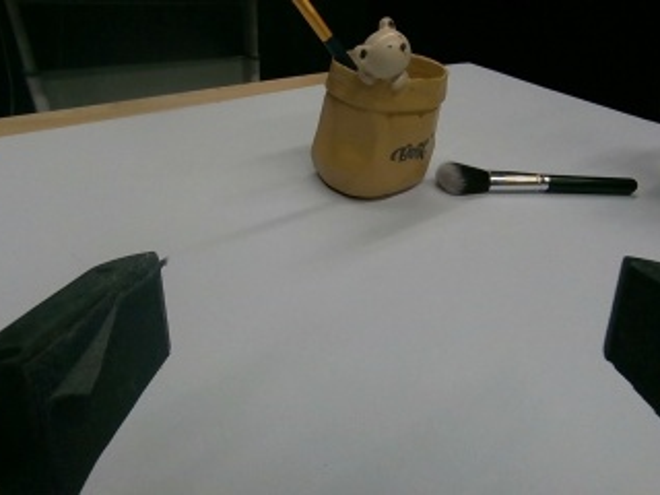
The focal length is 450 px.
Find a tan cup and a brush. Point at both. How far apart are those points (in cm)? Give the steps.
Tan cup: at (372, 149), depth ~ 27.4 cm
Brush: at (463, 180), depth ~ 30.7 cm
Gap in the image plane ~ 6.6 cm
Depth gap = 30.7 - 27.4 = 3.3 cm
Distance = sqrt(gap in the image plane**2 + depth gap**2) = sqrt(6.6**2 + 3.3**2) = 7.4 cm
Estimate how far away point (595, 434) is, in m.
0.169
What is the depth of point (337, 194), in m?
0.299
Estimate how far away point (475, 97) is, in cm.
51.2
